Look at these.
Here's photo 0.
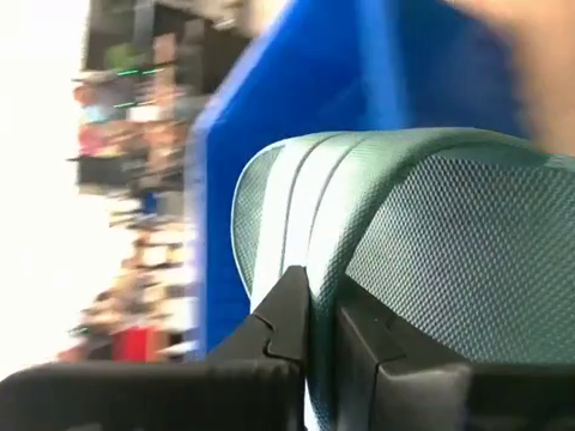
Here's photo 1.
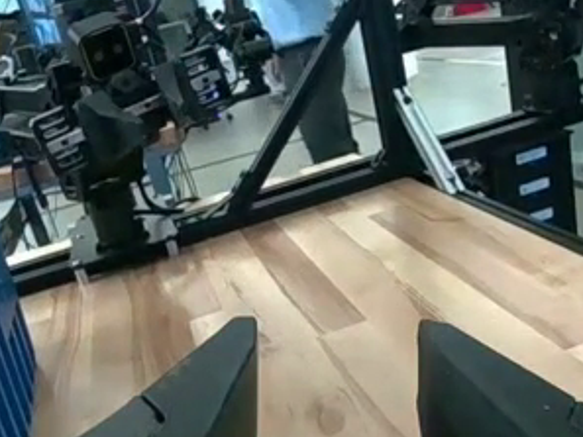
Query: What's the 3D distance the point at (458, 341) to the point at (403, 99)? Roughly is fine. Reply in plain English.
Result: Measured in 3D, the distance from the point at (458, 341) to the point at (403, 99) is 70 centimeters.
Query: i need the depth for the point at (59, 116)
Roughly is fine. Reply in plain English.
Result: Measured from the camera, the point at (59, 116) is 64 centimeters away.
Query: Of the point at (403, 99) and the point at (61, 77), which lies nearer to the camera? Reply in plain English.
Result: In the comparison between the point at (403, 99) and the point at (61, 77), the closer to the camera is the point at (61, 77).
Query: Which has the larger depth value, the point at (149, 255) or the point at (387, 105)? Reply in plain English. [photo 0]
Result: Of the two, the point at (149, 255) and the point at (387, 105), the farther is the point at (149, 255).
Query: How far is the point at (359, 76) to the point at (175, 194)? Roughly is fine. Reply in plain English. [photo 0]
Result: Between the point at (359, 76) and the point at (175, 194), the distance is 343 centimeters.
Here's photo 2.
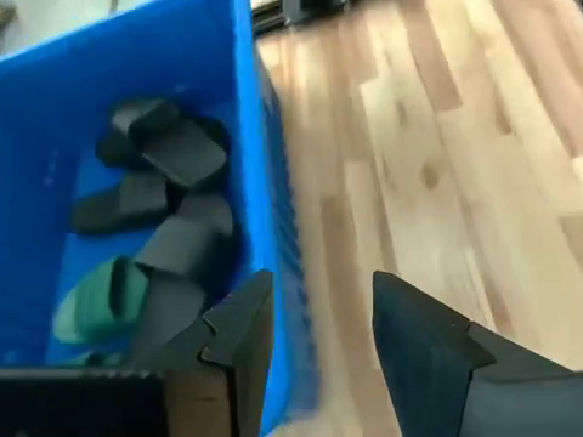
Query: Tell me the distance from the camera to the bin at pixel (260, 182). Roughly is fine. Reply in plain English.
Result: The image puts the bin at pixel (260, 182) at a depth of 36 centimeters.
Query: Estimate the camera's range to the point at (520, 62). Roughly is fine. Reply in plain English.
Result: The distance from the camera to the point at (520, 62) is 54 centimeters.
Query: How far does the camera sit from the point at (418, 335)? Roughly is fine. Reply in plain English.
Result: The estimated depth of the point at (418, 335) from the camera is 8 centimeters.
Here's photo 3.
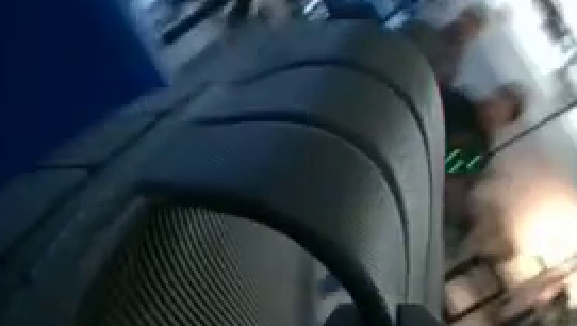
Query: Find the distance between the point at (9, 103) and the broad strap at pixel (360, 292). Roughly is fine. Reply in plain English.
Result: The real-world distance between the point at (9, 103) and the broad strap at pixel (360, 292) is approximately 45 centimeters.
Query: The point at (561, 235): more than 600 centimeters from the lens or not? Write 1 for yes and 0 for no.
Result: 0
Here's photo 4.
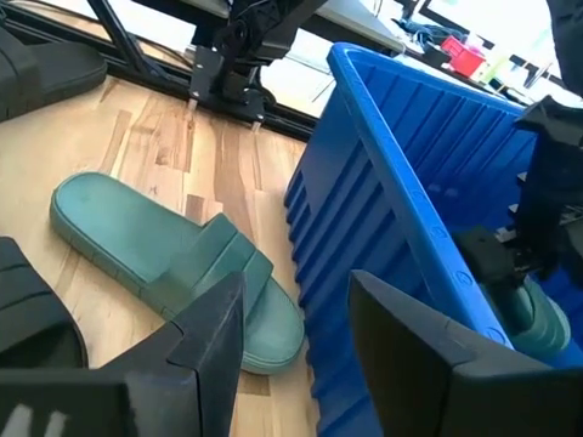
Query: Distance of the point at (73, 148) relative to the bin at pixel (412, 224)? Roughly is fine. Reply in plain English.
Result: The bin at pixel (412, 224) and the point at (73, 148) sit about 39 centimeters from each other.
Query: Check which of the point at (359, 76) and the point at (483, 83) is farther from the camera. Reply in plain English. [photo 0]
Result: Given the point at (359, 76) and the point at (483, 83), the farther one from the lens is the point at (359, 76).
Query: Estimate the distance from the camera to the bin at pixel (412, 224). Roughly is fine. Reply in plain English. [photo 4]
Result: In camera coordinates, the bin at pixel (412, 224) has a depth of 23 centimeters.
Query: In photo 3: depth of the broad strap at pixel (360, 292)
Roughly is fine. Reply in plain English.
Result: The camera's distance to the broad strap at pixel (360, 292) comes out to 10 centimeters.
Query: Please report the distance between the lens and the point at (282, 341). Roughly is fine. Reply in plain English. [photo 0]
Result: From the lens, the point at (282, 341) is about 6 centimeters away.
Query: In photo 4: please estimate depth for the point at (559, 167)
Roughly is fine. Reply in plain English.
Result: The camera sees the point at (559, 167) at a depth of 37 centimeters.
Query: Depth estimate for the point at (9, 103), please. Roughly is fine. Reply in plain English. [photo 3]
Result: From the lens, the point at (9, 103) is about 49 centimeters away.
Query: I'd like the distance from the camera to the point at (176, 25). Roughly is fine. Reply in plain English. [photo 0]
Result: Measured from the camera, the point at (176, 25) is 342 centimeters away.
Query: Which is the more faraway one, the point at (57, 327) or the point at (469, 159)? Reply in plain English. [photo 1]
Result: Of the point at (57, 327) and the point at (469, 159), the more remote from the camera is the point at (469, 159).
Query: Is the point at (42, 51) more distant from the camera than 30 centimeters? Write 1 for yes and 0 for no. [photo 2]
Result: 1
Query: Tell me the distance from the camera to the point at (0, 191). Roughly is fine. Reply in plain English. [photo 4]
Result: From the lens, the point at (0, 191) is about 35 centimeters away.
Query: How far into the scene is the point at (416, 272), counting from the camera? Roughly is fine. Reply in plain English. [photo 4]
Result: Relative to the camera, the point at (416, 272) sits at a depth of 24 centimeters.
